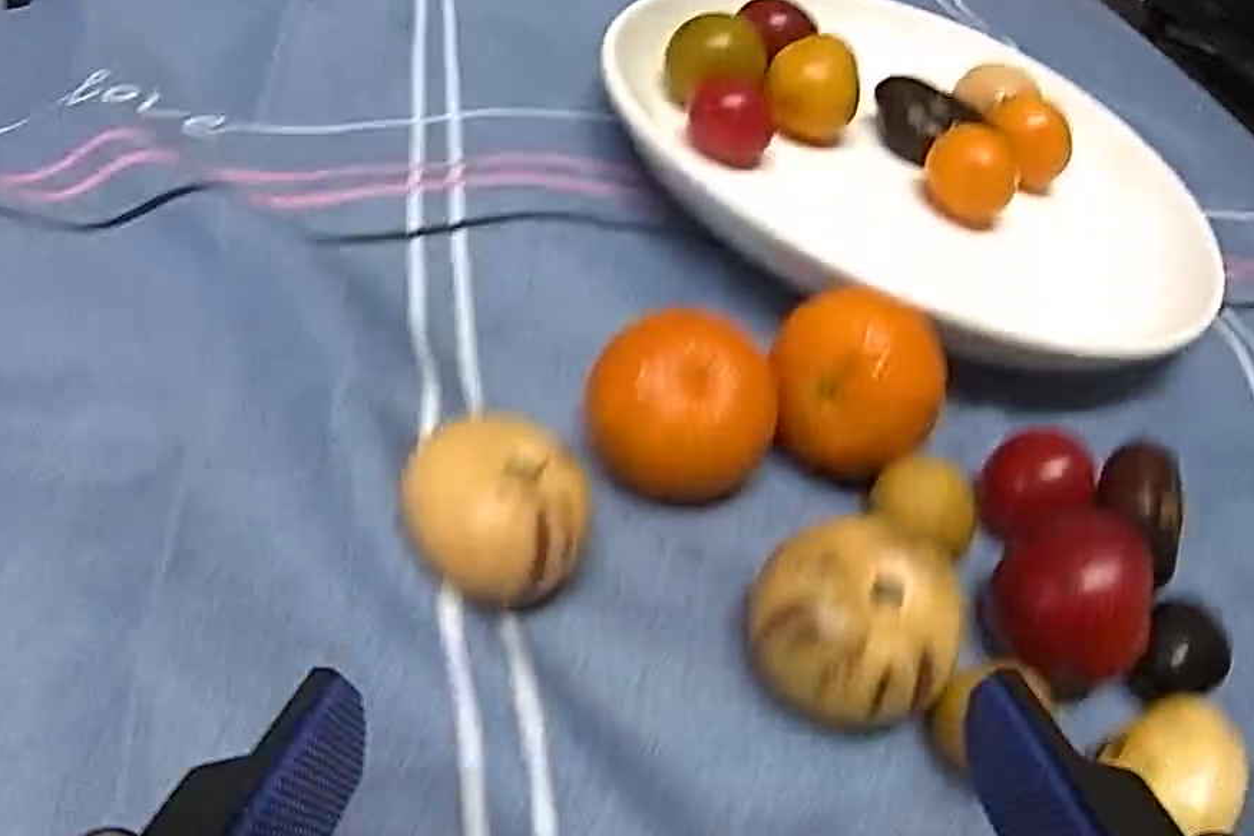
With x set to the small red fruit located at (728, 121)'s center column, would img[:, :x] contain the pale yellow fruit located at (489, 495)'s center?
yes
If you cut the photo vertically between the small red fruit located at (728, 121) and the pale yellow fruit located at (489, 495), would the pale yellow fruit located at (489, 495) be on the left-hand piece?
yes
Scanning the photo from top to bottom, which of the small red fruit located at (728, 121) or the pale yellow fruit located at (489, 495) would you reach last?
the pale yellow fruit
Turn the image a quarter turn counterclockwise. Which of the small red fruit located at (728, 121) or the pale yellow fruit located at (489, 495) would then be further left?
the small red fruit
